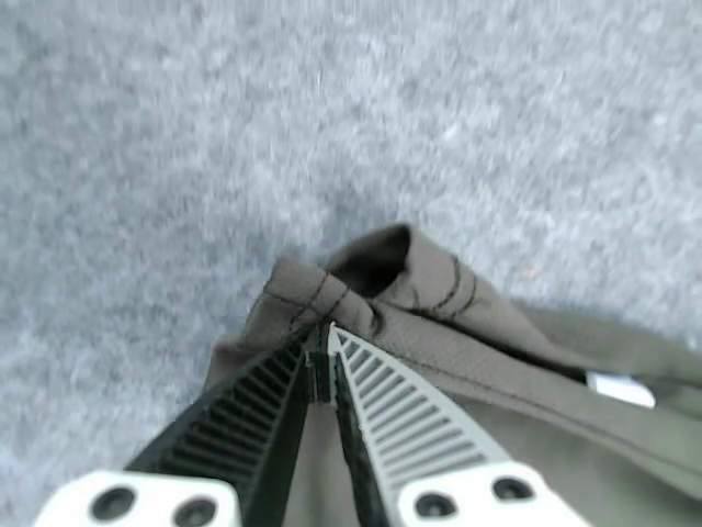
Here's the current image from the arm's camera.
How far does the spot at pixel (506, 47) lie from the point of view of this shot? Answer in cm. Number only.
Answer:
14.7
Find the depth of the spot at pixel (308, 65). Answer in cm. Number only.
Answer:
14.3
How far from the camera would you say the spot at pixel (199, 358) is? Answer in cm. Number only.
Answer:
14.1
